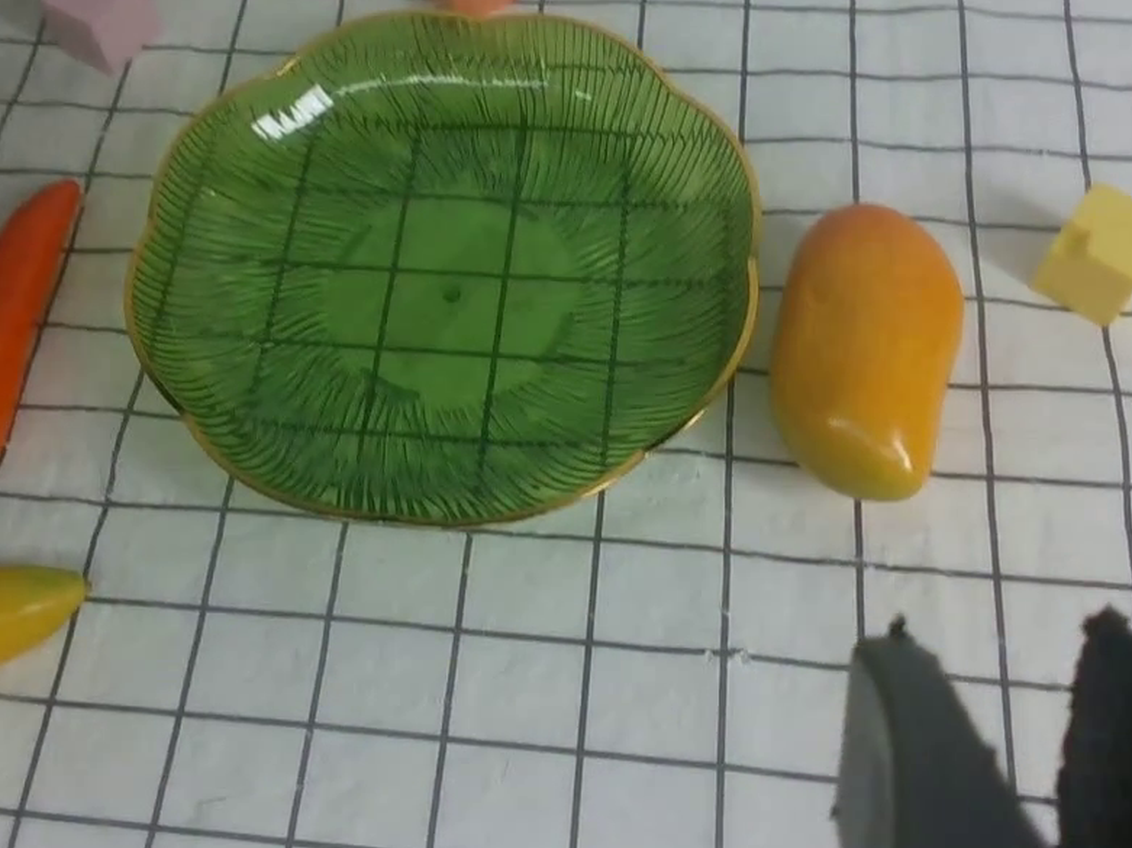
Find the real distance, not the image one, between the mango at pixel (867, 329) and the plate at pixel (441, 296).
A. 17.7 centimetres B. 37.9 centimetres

A

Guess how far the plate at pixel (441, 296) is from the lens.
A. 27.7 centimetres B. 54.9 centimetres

B

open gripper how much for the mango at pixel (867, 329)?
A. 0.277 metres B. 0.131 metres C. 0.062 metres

C

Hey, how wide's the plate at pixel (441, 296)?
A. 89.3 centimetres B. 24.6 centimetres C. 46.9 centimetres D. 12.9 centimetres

B

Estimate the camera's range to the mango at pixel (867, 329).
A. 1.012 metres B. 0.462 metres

B

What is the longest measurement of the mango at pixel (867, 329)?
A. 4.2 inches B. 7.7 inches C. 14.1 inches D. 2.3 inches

A

